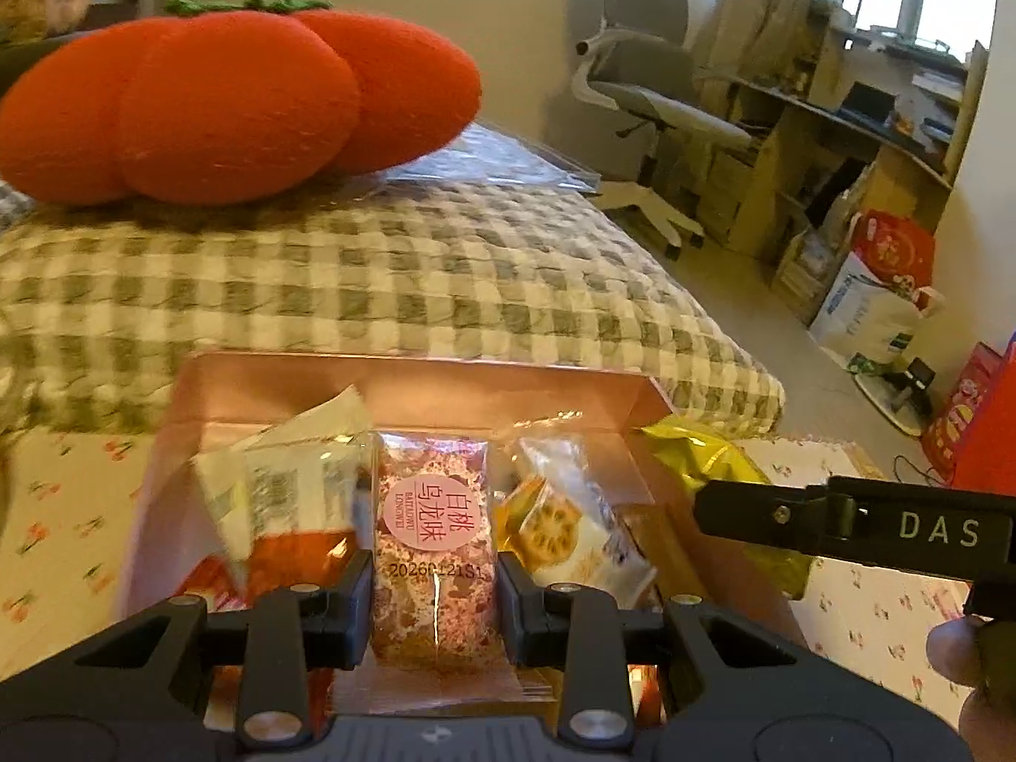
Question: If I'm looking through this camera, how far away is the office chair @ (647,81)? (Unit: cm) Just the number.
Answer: 148.0

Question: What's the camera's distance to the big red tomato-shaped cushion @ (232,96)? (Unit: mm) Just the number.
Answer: 223

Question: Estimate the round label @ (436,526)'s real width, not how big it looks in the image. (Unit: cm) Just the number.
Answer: 2.7

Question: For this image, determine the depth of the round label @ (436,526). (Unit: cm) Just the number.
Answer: 14.3

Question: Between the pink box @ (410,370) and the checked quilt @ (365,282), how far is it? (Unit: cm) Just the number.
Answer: 5.7

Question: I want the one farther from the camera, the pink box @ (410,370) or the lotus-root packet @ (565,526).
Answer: pink box

